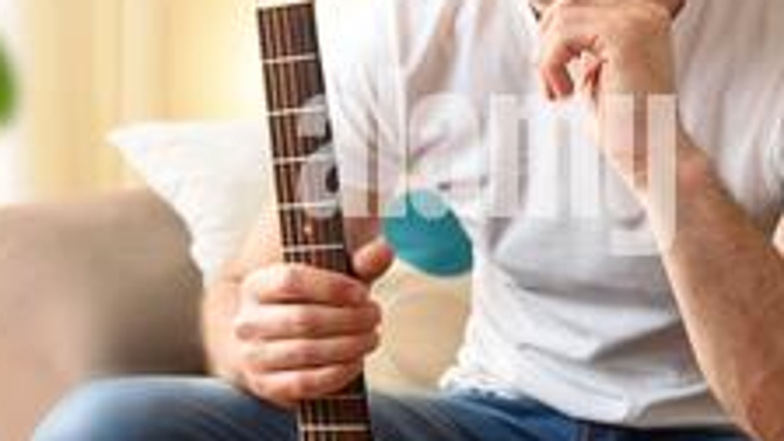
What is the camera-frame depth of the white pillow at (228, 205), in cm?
165.9
